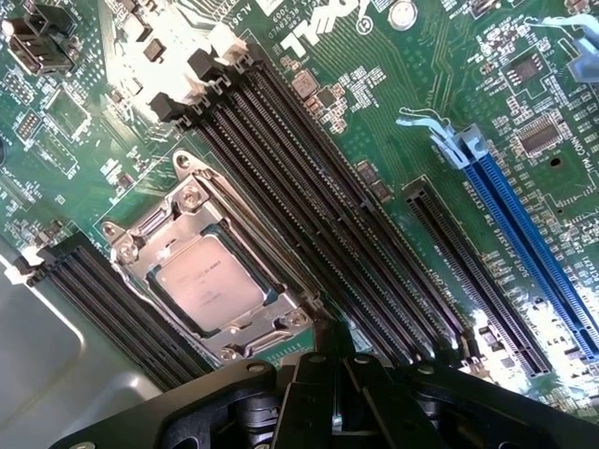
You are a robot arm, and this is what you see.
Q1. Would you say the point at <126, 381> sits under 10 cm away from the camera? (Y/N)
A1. N

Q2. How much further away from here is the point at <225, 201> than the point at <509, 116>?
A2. About 3.1 cm

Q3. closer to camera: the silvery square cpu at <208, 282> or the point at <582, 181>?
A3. The point at <582, 181>

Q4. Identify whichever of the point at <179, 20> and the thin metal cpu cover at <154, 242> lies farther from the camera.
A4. The thin metal cpu cover at <154, 242>

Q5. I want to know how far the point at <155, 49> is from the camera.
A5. About 12.9 cm

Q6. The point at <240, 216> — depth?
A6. About 14.6 cm

